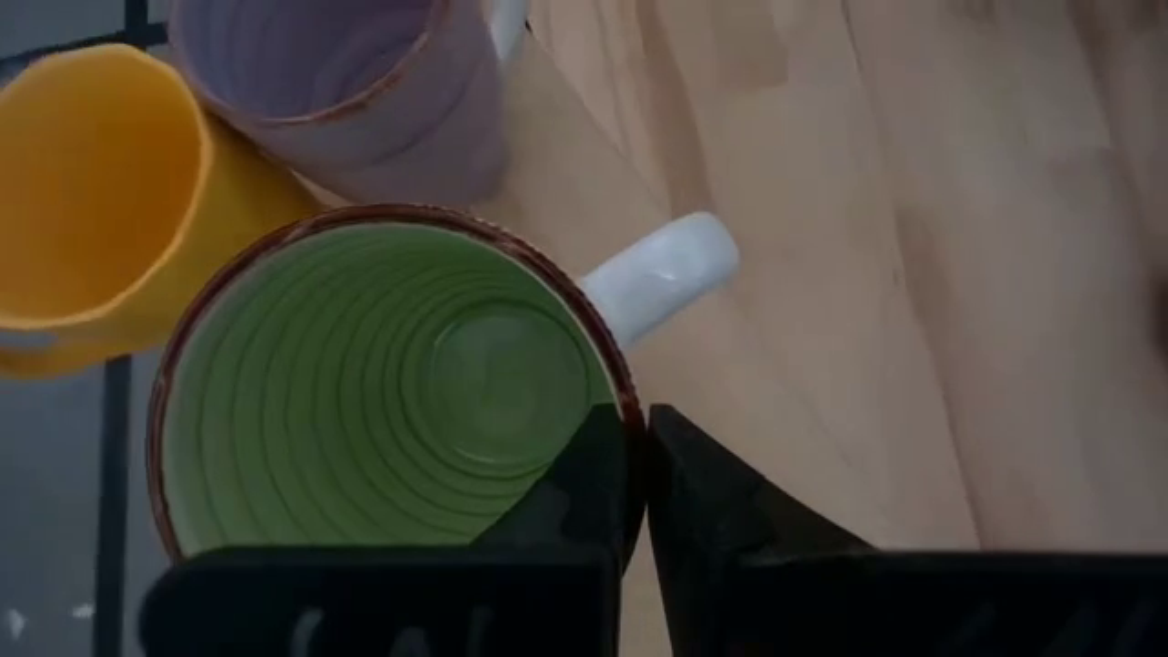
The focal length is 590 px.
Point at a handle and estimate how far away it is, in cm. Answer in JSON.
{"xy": [679, 263], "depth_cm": 14.1}
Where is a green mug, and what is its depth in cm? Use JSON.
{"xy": [395, 362], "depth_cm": 14.6}
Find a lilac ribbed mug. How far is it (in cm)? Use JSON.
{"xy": [289, 53], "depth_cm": 20.4}
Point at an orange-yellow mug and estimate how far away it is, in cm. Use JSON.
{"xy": [139, 190], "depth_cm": 19.5}
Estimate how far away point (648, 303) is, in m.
0.140
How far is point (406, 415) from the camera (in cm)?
14.8
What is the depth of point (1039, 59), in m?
0.379
